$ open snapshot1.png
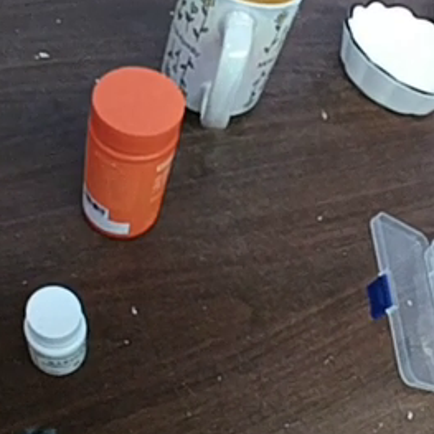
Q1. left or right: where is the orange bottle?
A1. left

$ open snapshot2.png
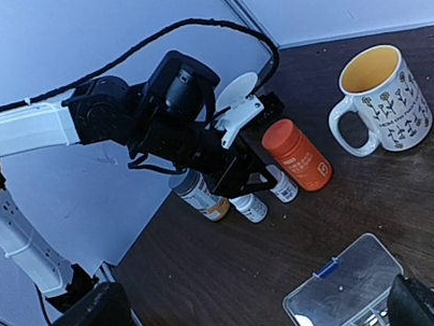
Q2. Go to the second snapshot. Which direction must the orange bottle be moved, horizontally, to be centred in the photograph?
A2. left

